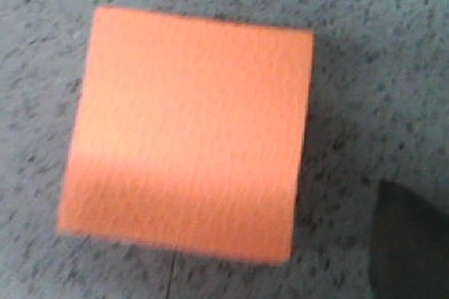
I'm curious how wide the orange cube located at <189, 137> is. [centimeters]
About 5.9 cm.
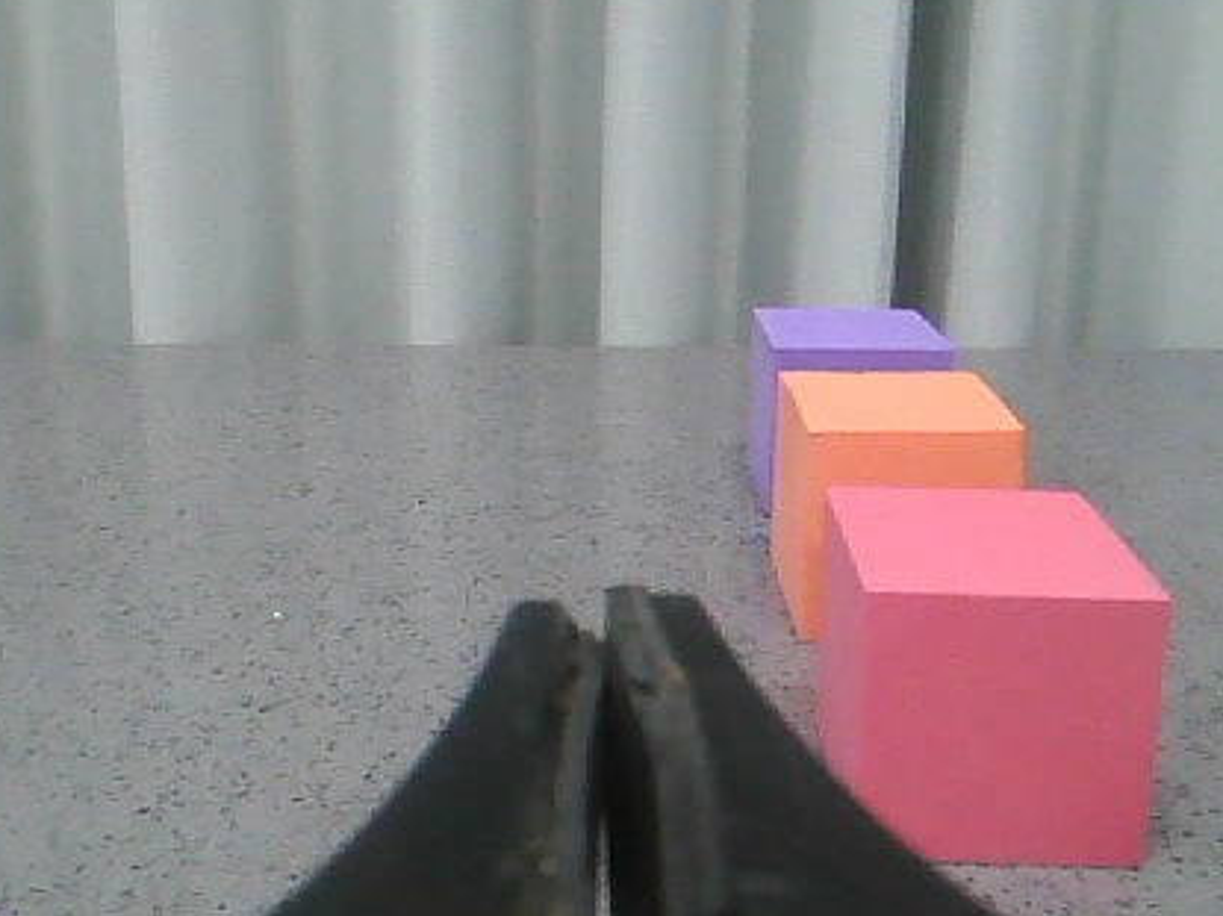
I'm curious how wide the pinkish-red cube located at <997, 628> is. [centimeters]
About 7.3 cm.
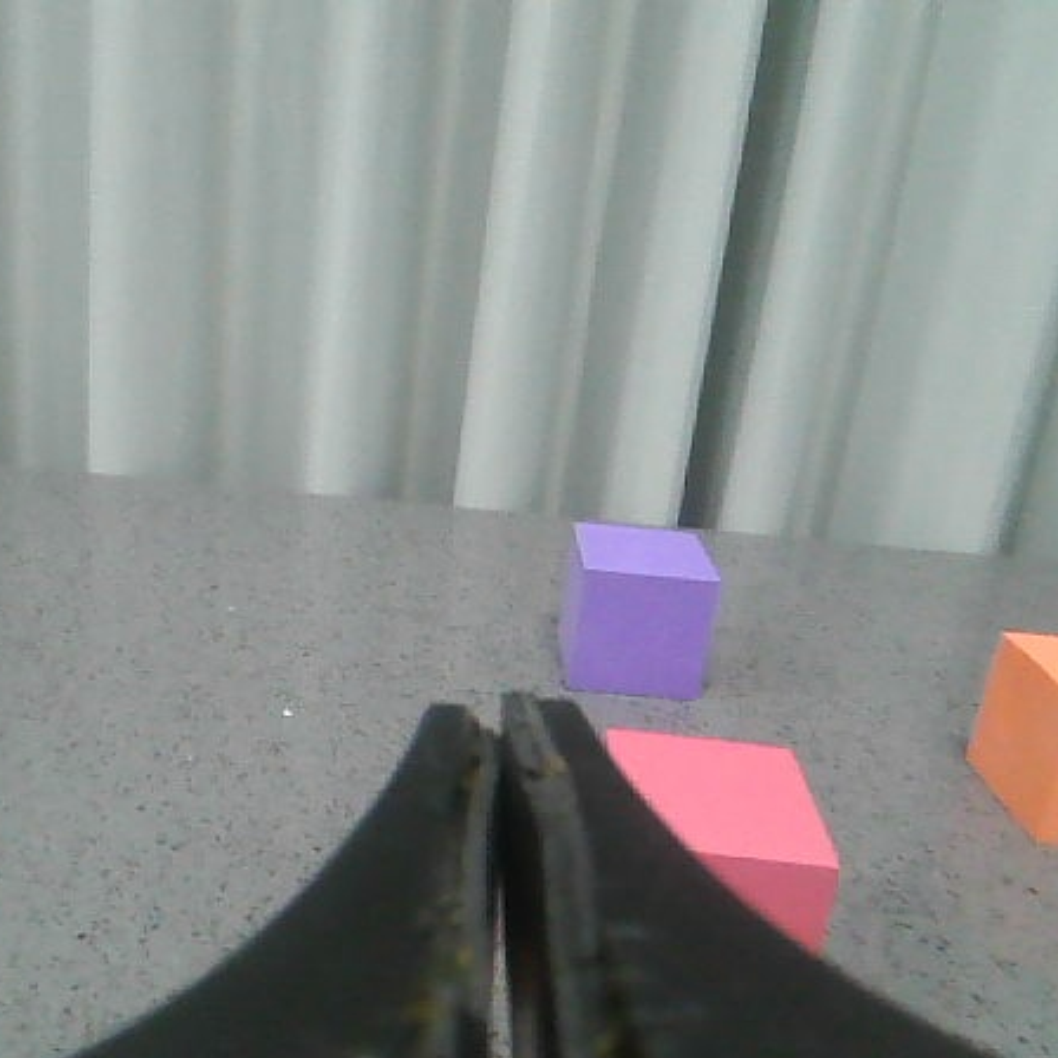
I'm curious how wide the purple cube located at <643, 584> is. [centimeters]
About 6.7 cm.
